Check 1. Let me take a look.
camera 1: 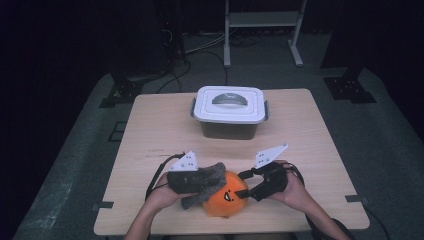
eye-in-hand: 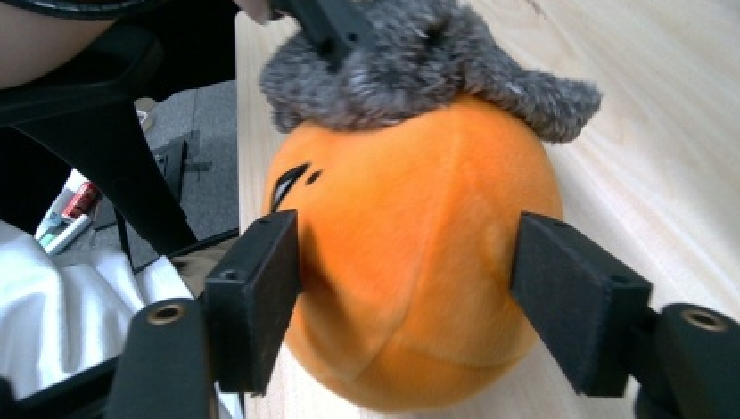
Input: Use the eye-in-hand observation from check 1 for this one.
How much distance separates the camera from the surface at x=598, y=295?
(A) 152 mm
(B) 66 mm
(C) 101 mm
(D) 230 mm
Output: B
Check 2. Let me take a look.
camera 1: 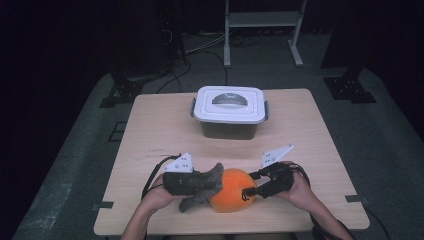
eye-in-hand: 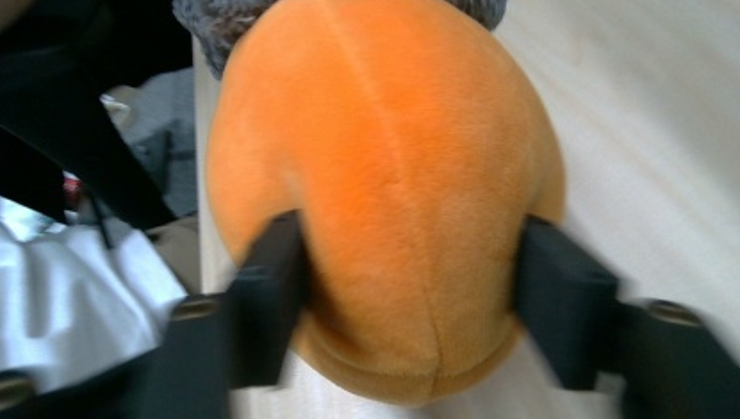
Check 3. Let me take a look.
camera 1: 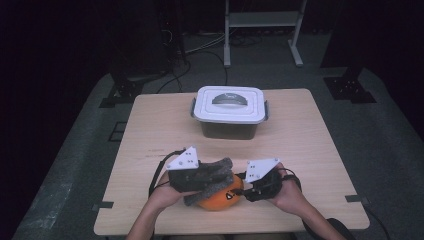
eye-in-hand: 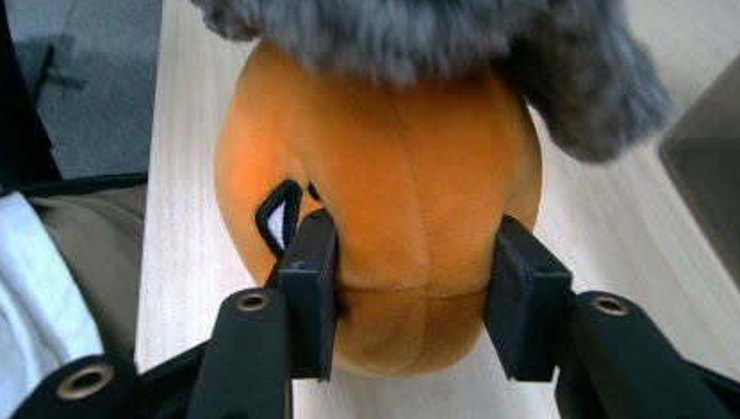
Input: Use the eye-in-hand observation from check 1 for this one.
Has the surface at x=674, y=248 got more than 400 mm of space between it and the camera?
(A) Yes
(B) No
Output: B
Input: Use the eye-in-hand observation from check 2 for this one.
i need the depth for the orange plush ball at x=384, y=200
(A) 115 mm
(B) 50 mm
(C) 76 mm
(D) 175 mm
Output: C
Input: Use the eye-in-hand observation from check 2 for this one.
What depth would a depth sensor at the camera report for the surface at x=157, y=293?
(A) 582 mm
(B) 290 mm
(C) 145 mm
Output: B
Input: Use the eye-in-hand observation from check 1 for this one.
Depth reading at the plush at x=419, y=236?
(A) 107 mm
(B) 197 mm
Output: A
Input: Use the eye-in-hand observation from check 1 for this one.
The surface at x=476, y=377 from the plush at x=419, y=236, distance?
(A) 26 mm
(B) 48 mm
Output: B
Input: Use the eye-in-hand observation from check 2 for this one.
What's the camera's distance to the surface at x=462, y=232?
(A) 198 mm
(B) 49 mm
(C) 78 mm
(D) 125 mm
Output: C
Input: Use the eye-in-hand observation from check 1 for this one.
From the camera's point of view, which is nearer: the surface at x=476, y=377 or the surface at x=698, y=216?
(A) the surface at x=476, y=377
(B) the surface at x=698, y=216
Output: A
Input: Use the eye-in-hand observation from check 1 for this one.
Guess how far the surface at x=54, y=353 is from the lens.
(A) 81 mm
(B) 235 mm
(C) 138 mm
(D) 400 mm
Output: B
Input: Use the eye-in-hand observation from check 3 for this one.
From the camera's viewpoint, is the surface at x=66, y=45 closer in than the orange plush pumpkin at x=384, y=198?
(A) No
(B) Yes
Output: A
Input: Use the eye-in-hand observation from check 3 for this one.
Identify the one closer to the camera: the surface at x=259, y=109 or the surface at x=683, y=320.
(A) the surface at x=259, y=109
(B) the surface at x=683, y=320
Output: A
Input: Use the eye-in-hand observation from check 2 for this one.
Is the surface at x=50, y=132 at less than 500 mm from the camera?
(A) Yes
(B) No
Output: A
